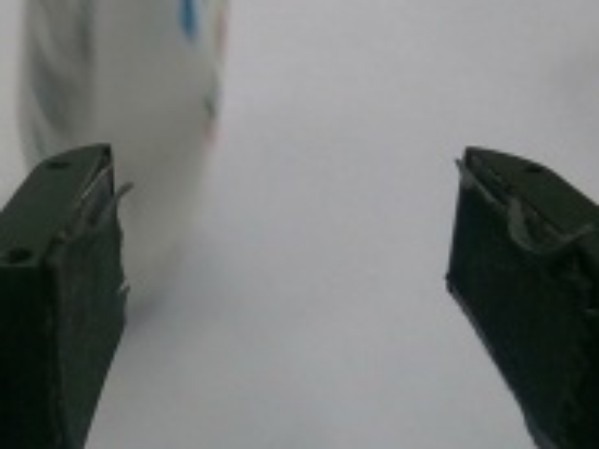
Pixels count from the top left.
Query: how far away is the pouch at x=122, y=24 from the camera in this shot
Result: The pouch at x=122, y=24 sits about 0.130m away.
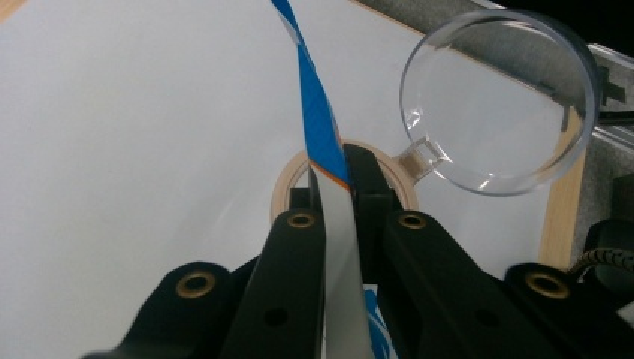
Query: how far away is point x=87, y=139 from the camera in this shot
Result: Point x=87, y=139 sits about 0.255m away.
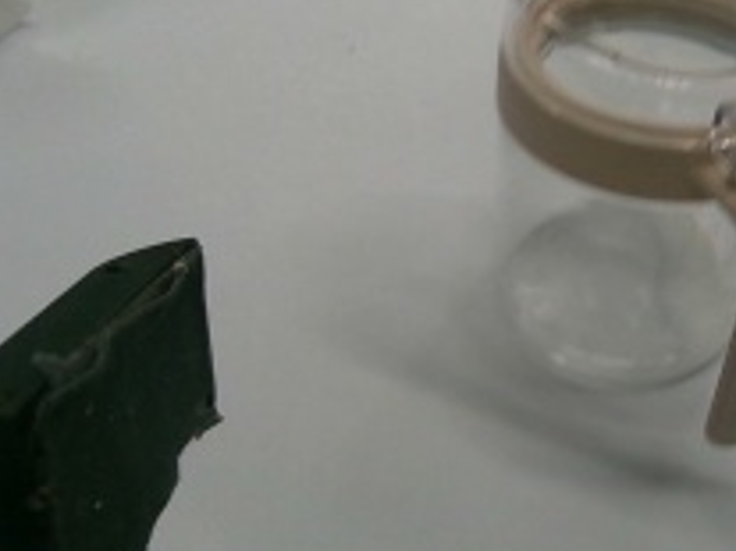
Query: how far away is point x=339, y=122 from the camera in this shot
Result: Point x=339, y=122 sits about 0.324m away.
